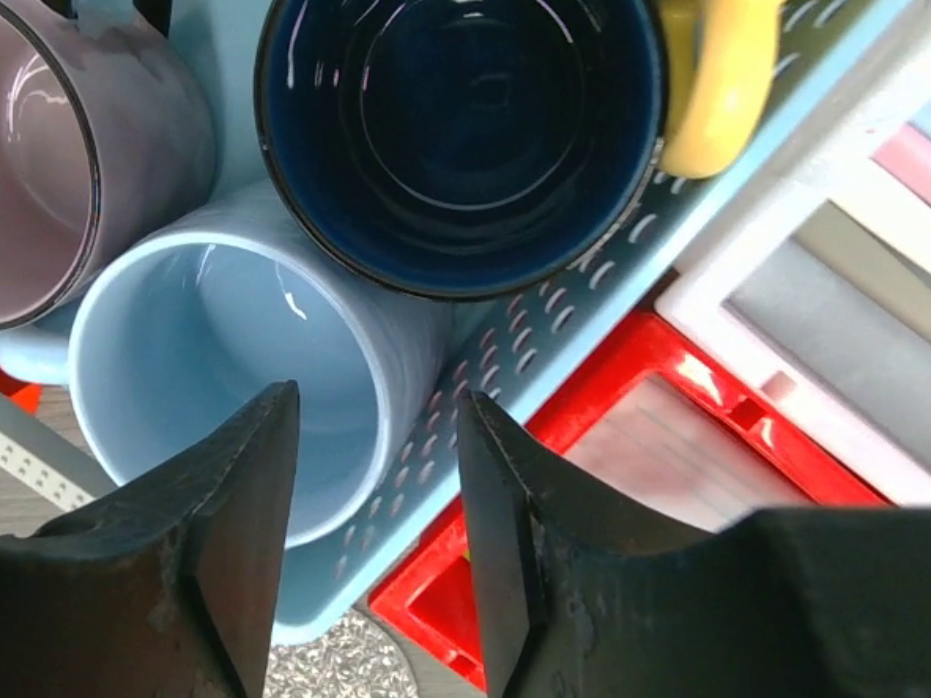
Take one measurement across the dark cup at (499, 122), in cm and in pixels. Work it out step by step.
Physical size: about 8.6 cm
Endpoints: (257, 122), (662, 122)
Size in the image = 662 - 257 = 405 px
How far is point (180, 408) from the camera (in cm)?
21.9
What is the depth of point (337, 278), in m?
0.166
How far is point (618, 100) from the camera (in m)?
0.156
